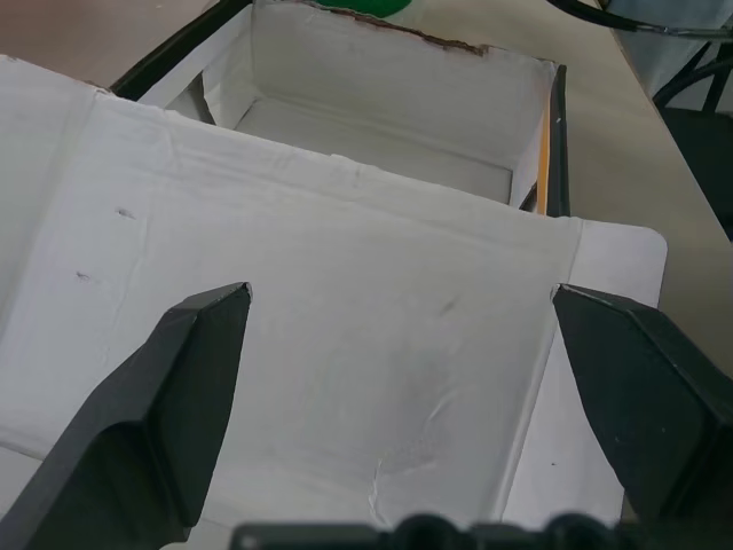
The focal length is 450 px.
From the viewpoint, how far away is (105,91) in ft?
0.47

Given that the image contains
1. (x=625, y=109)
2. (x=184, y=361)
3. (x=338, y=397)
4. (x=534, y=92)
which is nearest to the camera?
(x=184, y=361)

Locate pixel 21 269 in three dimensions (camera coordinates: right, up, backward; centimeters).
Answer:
(-10.1, 0.2, -13.0)

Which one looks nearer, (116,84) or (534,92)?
(116,84)

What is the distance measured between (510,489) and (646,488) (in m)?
0.05

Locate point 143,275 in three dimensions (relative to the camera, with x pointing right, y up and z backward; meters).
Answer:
(-0.066, 0.000, -0.133)

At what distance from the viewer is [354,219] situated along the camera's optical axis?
0.14 meters

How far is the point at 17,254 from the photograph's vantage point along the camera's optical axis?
13.0 centimetres

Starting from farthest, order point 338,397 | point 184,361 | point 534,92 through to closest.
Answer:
point 534,92
point 338,397
point 184,361

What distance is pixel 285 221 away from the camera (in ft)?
0.46

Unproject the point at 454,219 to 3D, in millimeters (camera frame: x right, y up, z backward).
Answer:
(27, 18, -141)

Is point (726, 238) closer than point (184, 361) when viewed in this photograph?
No

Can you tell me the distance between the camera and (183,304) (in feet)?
0.27

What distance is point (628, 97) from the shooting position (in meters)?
0.36

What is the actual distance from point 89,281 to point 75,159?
3.9cm

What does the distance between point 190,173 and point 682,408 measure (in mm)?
137

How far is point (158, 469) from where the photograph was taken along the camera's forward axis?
63mm

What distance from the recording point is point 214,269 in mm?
135

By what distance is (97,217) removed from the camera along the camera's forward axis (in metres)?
0.14

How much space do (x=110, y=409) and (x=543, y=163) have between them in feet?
0.60

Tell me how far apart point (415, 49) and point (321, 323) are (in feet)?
0.56

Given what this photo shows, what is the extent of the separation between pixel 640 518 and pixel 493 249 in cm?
8.2
